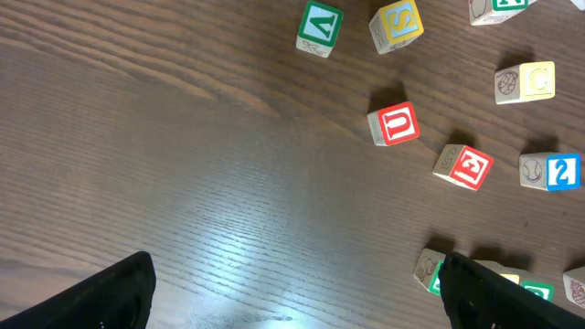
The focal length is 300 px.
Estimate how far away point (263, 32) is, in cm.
26.1
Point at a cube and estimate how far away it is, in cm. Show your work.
Location: (322, 17)
Edge pixels: (300, 23), (338, 35)
Apparent size = √((338 − 300)² + (35 − 23)²) = 40 px
Real size ≈ 3.1 cm
Distance from the camera = focal length × real size ÷ apparent size = 300 × 3.1 ÷ 40 = 23.2 cm
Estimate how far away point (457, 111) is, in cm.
27.2
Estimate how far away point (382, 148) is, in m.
0.27
